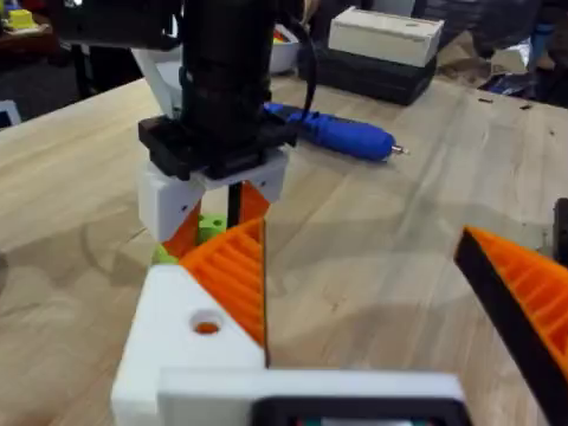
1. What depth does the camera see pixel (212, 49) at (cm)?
25.7 cm
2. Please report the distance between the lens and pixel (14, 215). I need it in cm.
44.4 cm
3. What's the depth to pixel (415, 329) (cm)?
37.1 cm
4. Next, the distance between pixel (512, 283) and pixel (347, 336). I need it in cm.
20.5 cm
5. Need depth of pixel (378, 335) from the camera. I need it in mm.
363 mm
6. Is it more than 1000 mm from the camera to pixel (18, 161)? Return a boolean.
false
